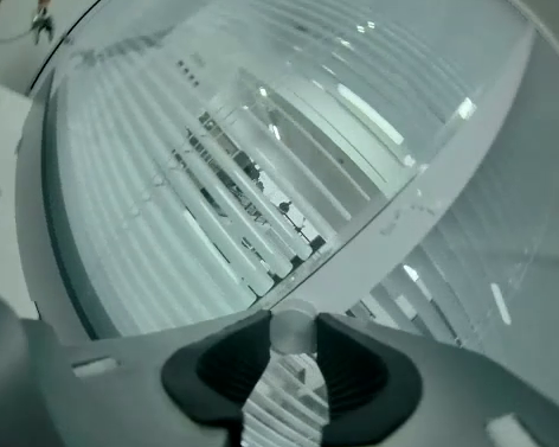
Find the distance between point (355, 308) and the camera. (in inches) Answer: 4.8 inches
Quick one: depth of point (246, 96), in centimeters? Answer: 14.0 centimeters
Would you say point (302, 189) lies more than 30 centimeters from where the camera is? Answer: no
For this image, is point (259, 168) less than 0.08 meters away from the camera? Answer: no
